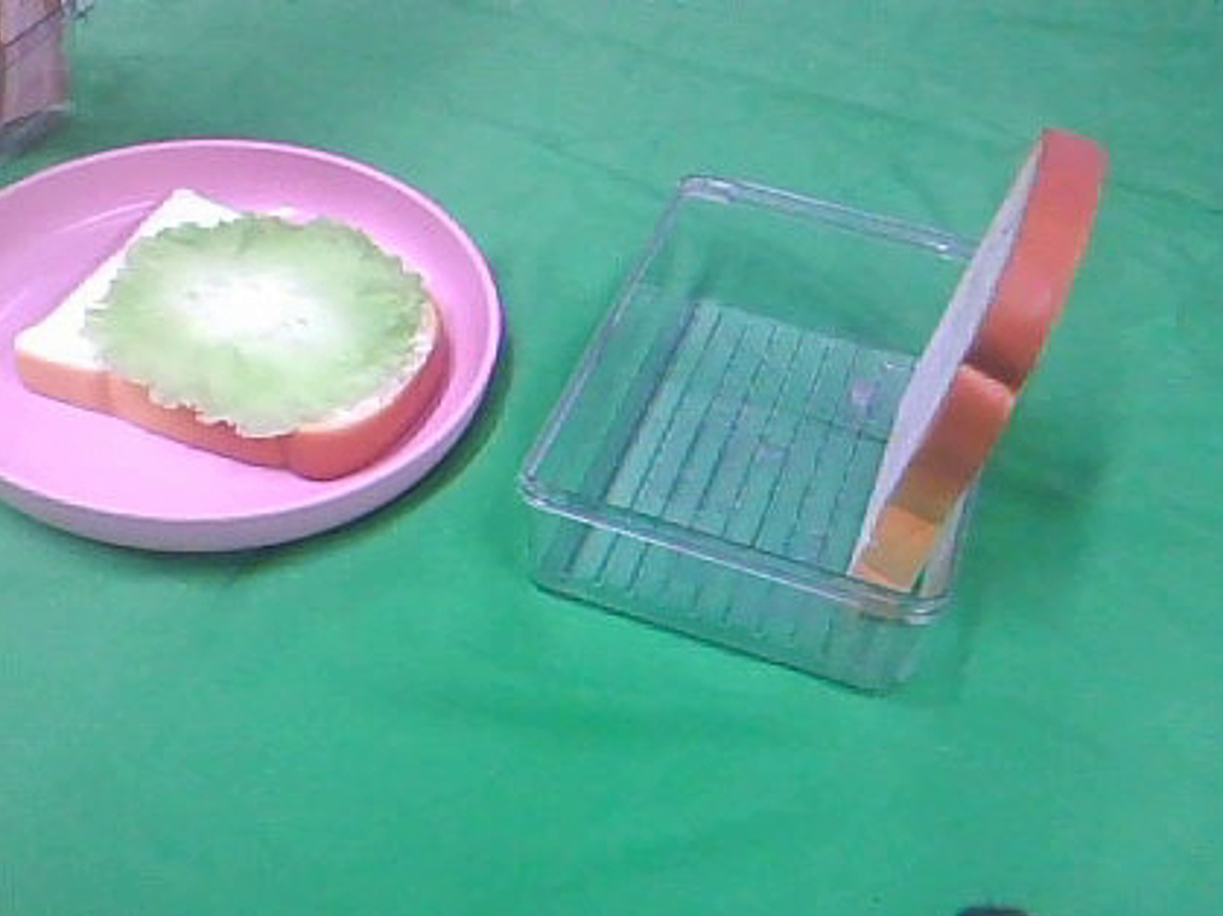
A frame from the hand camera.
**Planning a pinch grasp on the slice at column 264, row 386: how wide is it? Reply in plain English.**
5.3 inches

